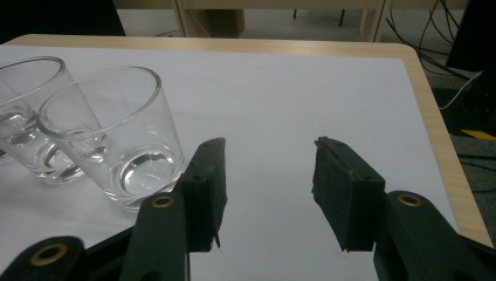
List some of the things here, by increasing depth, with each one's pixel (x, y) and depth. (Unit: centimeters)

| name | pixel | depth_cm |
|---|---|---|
| clear glass cup | [117, 124] | 13.5 |
| clear glass cup | [25, 84] | 21.5 |
| black computer monitor | [473, 49] | 109.3 |
| black computer monitor | [18, 18] | 117.4 |

